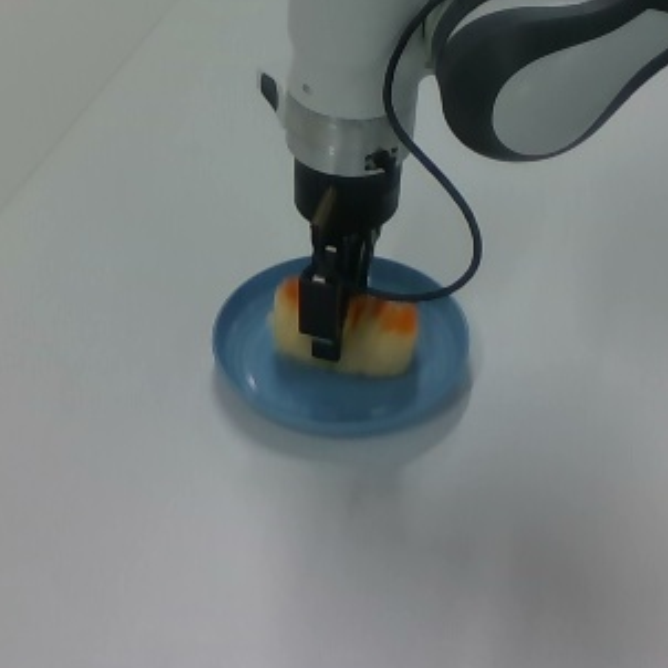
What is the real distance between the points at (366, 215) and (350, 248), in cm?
4.3
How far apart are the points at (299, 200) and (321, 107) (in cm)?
9.3
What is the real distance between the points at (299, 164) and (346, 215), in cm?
4.7
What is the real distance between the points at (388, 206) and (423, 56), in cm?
11.4
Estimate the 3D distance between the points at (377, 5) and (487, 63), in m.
0.084
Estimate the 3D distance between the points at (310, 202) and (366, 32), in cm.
14.8
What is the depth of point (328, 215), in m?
0.913
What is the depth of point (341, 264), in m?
0.933
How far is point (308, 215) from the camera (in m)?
0.925
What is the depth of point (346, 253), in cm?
93.6
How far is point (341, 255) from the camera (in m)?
0.930
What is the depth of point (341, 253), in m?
0.930
